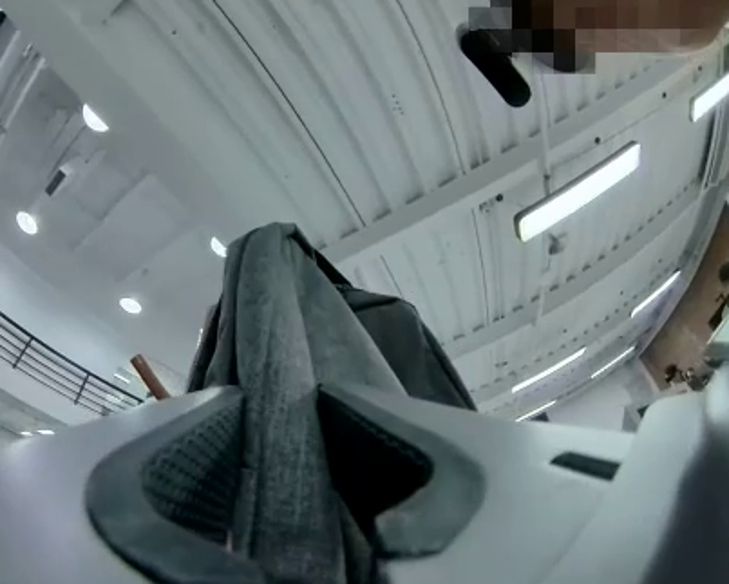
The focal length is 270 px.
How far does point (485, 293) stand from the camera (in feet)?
8.798

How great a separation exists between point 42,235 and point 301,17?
5.223 m

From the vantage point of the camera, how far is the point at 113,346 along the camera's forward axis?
4.212 meters

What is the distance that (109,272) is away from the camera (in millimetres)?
3357

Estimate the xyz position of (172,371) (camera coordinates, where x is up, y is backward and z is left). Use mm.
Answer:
(-2050, -5334, 4380)

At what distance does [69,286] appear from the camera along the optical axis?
10.587ft

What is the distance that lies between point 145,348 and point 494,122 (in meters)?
7.009

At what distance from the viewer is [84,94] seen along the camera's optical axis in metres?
0.559

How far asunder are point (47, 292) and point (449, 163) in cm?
657.4

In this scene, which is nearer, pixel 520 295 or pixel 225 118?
pixel 225 118

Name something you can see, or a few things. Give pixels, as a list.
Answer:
- grey fabric (283,378)

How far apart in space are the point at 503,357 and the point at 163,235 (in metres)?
5.145

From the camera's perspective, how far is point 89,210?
8.374 ft

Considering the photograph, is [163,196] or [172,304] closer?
[163,196]

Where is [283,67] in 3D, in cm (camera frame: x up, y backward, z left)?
(103.5, -97.5, 31.3)

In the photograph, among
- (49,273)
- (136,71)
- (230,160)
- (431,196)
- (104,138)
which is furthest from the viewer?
(49,273)

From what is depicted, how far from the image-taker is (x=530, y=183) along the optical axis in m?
1.843

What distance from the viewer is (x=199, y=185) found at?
1.067 meters
